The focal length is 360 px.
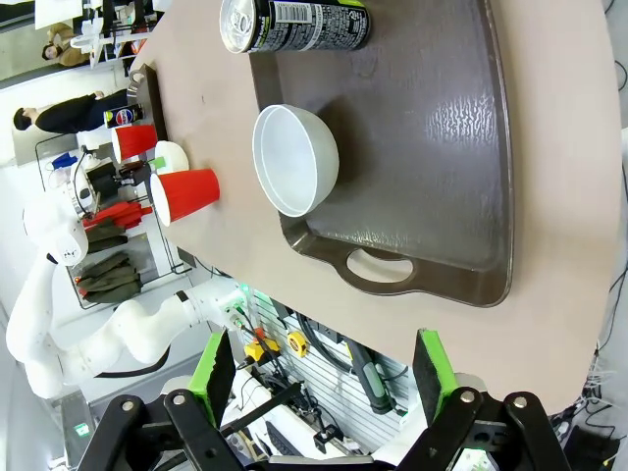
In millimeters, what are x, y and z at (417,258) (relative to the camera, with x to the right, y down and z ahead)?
(92, 14, 322)

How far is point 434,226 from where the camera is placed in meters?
0.29

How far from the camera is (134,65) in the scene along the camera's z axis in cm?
87.7

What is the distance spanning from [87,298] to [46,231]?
378.1 cm

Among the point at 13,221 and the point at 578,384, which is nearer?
the point at 578,384

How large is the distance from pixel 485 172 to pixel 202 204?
0.51 meters

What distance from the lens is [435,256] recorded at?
30.5 cm

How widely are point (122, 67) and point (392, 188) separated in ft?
14.29

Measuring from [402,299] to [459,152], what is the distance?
0.17m

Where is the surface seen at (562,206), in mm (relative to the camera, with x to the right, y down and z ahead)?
(166, -25, 202)

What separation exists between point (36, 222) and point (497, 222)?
2.601ft

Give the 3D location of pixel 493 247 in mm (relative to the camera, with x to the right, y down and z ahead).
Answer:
(136, 4, 257)

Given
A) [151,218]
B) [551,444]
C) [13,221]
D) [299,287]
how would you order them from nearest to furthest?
1. [551,444]
2. [299,287]
3. [13,221]
4. [151,218]

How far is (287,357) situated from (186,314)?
32.4 centimetres

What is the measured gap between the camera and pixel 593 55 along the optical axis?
0.484ft

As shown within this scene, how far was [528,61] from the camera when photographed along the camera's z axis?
0.604ft

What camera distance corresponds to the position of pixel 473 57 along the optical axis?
212 millimetres

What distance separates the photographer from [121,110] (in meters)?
0.83

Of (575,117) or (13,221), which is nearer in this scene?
(575,117)

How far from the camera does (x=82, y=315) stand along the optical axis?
3.69m

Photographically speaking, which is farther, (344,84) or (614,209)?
(344,84)

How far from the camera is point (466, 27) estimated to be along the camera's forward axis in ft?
0.68

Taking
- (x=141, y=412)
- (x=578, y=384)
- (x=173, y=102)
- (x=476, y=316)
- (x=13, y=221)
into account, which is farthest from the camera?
(x=13, y=221)
